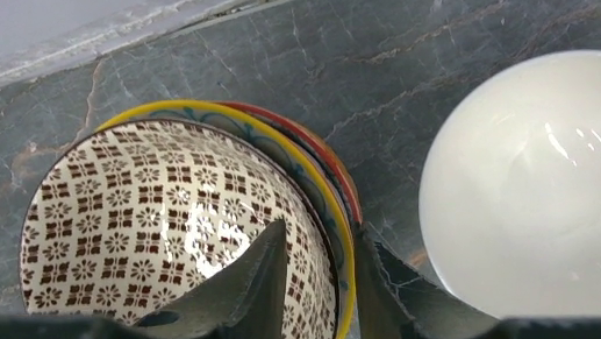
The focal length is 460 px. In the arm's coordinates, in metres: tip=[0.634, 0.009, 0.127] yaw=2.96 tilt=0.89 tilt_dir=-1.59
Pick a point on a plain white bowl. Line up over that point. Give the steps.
Plain white bowl: at (559, 198)
Spot straight below the gripper: (358, 212)
Offset right in the picture ~ 0.096 m
Offset up in the picture ~ 0.009 m
Picture right, in the arm's axes = (cos(yaw), sin(yaw)) = (cos(2.96), sin(2.96)) = (-0.984, 0.181)
Picture up, in the arm's axes = (-sin(yaw), cos(yaw)) = (-0.181, -0.984)
Move = offset right * picture right + offset up * picture up = 0.096 * (-0.984, 0.181) + 0.009 * (-0.181, -0.984) = (-0.096, 0.009) m
Target = tip + move = (0.634, 0.009) + (-0.096, 0.009) = (0.538, 0.018) m
Length of the move = sqrt((-0.096)**2 + 0.009**2) = 0.096 m
Lined up already (within 0.02 m)? 0.096 >= 0.02, so no
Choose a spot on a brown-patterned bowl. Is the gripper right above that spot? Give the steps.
Brown-patterned bowl: at (154, 204)
Spot straight below the gripper: (358, 212)
Offset right in the picture ~ -0.070 m
Offset up in the picture ~ 0.009 m
Picture right, in the arm's axes = (cos(yaw), sin(yaw)) = (cos(2.96), sin(2.96)) = (-0.984, 0.181)
Picture up, in the arm's axes = (-sin(yaw), cos(yaw)) = (-0.181, -0.984)
Move = offset right * picture right + offset up * picture up = -0.070 * (-0.984, 0.181) + 0.009 * (-0.181, -0.984) = (0.067, -0.022) m
Target = tip + move = (0.634, 0.009) + (0.067, -0.022) = (0.701, -0.013) m
Length of the move = sqrt(0.067**2 + (-0.022)**2) = 0.071 m
Lined up (within 0.02 m)? 0.071 >= 0.02, so no
